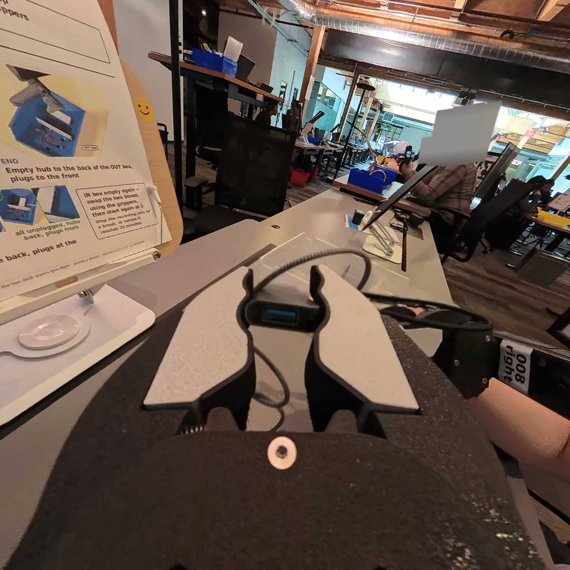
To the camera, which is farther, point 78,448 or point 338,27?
point 338,27

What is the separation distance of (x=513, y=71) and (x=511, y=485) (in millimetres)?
7016

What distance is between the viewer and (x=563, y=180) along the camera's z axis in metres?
4.485

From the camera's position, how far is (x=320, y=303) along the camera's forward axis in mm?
101

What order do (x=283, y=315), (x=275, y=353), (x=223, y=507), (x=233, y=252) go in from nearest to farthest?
(x=223, y=507) → (x=283, y=315) → (x=275, y=353) → (x=233, y=252)

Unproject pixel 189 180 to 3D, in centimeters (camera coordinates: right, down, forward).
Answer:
(-55.7, -61.2, 139.5)

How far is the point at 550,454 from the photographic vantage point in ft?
1.060

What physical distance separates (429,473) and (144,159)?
38.7 cm

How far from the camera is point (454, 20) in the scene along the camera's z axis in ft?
13.263

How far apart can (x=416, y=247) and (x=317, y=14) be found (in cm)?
604.4

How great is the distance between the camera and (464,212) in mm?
1838

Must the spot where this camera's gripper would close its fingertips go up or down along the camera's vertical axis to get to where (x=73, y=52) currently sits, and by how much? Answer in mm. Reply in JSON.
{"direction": "up", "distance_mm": 215}

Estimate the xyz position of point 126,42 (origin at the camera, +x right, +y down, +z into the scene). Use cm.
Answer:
(-247.1, -378.0, 372.4)

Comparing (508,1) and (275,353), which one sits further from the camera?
(508,1)

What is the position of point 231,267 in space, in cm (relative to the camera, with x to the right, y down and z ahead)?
(-13.2, -4.2, 59.3)

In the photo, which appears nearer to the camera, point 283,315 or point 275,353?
point 283,315

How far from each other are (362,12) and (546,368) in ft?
22.146

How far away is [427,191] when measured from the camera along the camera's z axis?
1867mm

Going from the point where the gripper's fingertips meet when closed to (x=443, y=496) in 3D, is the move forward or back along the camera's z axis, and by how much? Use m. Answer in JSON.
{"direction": "back", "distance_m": 0.100}

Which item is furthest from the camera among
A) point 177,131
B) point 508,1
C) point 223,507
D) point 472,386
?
point 508,1

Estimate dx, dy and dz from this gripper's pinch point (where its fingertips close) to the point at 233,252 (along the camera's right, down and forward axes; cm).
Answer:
(-14.0, -8.1, 51.2)

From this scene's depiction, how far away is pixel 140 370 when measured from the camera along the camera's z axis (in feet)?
0.230

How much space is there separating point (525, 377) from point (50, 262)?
0.436 m

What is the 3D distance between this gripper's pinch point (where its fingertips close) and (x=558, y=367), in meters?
0.209

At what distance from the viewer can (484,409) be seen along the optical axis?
0.357 m

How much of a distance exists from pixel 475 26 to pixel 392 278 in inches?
244.91

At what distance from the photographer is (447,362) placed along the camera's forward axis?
0.712 feet
